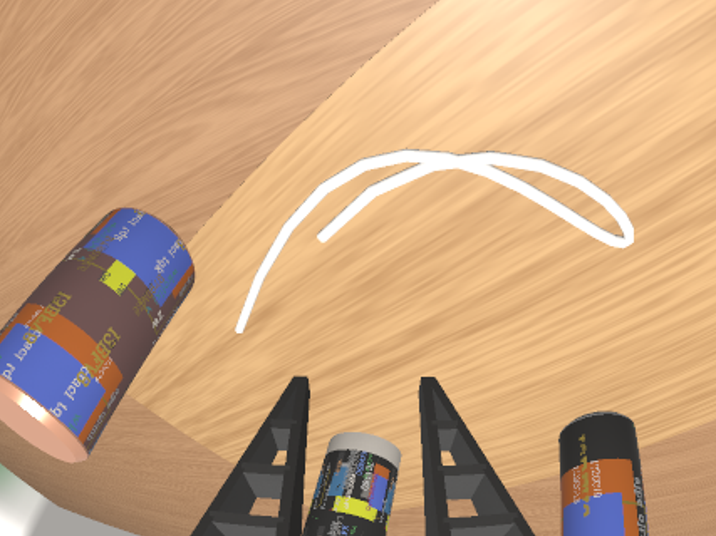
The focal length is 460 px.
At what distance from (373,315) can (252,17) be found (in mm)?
154

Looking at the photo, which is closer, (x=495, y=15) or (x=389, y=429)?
(x=495, y=15)

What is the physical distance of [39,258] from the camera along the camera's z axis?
0.924 ft

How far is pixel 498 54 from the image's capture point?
143mm

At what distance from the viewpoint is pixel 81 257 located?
7.42 inches

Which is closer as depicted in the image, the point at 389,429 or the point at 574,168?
the point at 574,168

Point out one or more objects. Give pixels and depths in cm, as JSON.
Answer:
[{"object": "can", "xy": [86, 334], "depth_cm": 16.6}]

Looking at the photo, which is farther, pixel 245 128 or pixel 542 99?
pixel 245 128

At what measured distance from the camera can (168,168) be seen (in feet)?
0.680

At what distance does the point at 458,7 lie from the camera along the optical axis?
136 millimetres

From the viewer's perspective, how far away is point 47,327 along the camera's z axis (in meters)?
0.157

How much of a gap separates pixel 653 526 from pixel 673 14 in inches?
19.27

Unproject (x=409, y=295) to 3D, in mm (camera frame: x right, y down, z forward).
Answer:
(25, 14, 223)

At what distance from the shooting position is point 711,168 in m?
0.144

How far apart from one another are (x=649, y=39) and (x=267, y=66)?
14.3 cm

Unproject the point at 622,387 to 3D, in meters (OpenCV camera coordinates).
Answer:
(0.157, 0.070, 0.234)

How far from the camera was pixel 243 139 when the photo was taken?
19.0cm

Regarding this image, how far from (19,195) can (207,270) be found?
15.0cm
